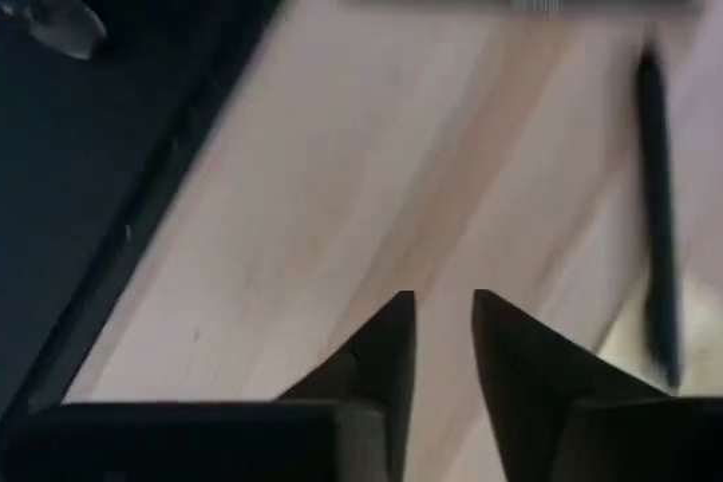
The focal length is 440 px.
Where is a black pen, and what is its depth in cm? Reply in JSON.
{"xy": [662, 296], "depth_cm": 17.7}
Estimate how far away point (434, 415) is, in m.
0.167
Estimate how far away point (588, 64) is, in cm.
16.3
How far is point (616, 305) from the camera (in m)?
0.176
